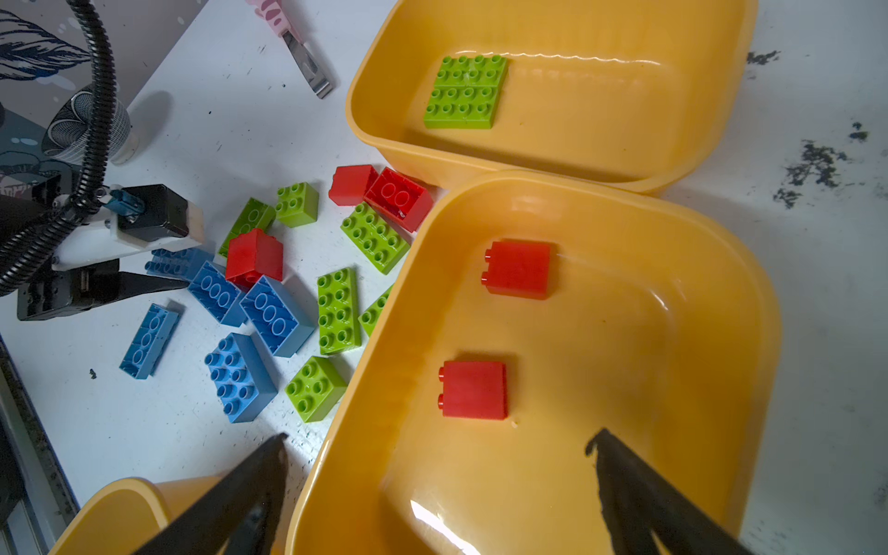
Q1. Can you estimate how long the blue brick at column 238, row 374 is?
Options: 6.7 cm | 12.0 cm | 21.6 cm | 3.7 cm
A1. 6.7 cm

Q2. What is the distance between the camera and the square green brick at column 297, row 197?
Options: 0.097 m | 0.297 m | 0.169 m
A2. 0.297 m

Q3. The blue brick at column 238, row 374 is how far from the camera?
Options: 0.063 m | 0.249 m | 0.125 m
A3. 0.249 m

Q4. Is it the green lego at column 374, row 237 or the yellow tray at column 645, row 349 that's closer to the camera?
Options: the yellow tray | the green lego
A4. the yellow tray

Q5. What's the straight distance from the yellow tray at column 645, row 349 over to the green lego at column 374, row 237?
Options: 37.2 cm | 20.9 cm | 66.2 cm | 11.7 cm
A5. 20.9 cm

